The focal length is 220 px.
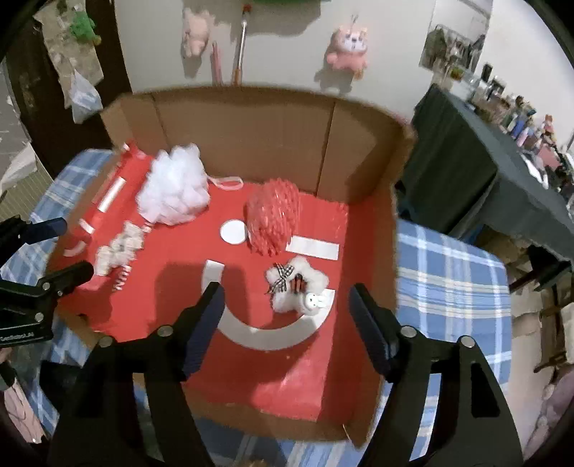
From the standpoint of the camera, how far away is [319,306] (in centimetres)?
19.7

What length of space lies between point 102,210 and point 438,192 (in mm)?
918

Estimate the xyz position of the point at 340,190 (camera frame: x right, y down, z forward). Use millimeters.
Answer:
(67, -47, 262)

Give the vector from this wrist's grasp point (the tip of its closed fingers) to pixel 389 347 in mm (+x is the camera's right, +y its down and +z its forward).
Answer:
(37, 6, -64)

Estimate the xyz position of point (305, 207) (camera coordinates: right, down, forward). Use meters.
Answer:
(0.025, -0.026, 0.273)

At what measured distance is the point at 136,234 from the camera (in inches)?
8.60

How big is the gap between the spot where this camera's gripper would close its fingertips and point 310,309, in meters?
0.078

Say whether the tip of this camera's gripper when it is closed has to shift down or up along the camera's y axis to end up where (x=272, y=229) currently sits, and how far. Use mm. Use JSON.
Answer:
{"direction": "up", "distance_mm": 36}

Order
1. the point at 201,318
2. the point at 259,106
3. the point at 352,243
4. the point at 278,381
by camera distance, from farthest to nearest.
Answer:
the point at 352,243
the point at 259,106
the point at 278,381
the point at 201,318

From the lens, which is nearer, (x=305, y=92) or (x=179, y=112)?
(x=305, y=92)

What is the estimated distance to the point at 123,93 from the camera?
1.008 meters

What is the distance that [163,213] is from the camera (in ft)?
0.717

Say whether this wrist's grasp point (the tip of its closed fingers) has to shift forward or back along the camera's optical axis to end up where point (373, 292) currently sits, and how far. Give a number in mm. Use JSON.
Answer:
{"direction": "forward", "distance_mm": 50}

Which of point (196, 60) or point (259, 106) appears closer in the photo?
point (259, 106)

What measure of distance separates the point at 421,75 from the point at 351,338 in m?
1.133

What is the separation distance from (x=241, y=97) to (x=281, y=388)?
28.0 cm

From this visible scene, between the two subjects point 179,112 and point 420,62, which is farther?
point 420,62

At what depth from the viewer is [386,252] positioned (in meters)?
0.175

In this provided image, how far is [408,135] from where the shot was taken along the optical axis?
0.156 meters

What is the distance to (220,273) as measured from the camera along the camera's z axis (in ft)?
0.725

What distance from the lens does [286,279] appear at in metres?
0.210

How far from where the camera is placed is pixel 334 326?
197mm

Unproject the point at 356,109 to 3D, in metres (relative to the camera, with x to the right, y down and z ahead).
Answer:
(0.065, -0.109, 0.175)

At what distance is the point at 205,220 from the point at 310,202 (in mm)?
132

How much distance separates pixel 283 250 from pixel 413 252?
0.166 metres

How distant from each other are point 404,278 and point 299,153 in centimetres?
18.8

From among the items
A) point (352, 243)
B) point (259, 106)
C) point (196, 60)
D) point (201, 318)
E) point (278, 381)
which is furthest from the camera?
point (196, 60)
